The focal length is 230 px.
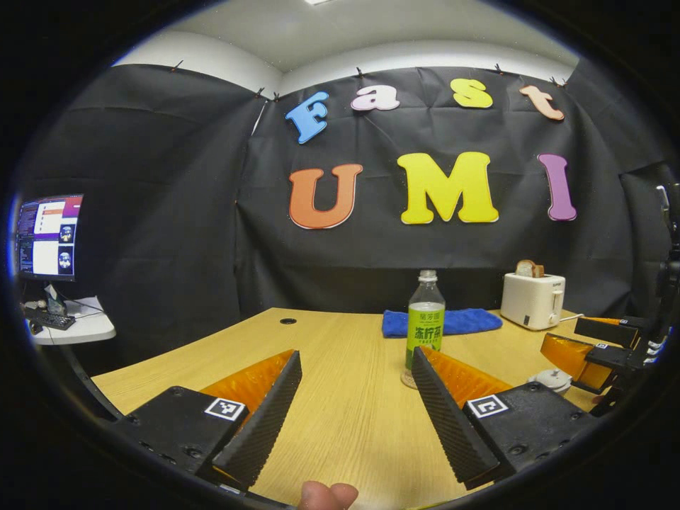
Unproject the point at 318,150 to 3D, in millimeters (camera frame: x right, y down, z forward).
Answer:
(-95, -491, 847)

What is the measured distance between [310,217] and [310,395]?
0.656 m

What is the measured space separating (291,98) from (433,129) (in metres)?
0.846

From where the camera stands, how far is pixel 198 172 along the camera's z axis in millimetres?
713

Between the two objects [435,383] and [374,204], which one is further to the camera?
[374,204]

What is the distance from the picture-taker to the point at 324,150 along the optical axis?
838mm

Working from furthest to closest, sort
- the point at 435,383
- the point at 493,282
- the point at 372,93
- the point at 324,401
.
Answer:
the point at 372,93, the point at 493,282, the point at 324,401, the point at 435,383

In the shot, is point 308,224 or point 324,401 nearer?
point 324,401

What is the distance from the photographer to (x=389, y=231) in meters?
0.701

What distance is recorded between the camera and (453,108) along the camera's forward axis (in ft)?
2.126

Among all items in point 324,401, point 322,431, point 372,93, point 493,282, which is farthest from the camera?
point 372,93

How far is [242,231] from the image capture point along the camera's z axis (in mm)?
852

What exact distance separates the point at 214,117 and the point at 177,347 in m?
1.095

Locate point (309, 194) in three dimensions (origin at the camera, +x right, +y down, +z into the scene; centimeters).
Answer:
(-11.4, -25.7, 81.6)

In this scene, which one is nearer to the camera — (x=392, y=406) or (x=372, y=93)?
(x=392, y=406)

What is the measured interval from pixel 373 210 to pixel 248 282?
1.878 feet

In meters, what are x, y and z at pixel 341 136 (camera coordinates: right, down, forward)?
(-0.003, -0.559, 0.824)

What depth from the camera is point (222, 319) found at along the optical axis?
76.1 centimetres

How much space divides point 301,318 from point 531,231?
0.821m

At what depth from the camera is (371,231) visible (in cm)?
72.2

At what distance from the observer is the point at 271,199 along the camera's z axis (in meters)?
0.849

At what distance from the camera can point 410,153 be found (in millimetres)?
698

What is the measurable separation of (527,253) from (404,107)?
0.799 metres
